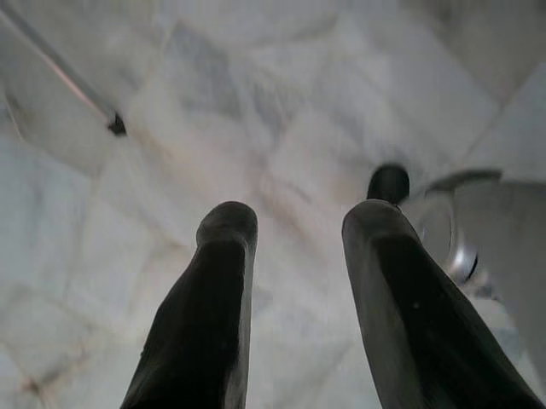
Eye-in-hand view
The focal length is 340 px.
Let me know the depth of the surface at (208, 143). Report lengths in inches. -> approx. 24.2 inches
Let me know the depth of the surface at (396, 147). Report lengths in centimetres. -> approx. 58.0 centimetres
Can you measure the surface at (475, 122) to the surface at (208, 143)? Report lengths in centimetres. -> approx. 45.3 centimetres
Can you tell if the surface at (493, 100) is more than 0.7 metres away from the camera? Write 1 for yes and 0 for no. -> 0
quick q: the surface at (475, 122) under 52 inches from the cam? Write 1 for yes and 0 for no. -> 1
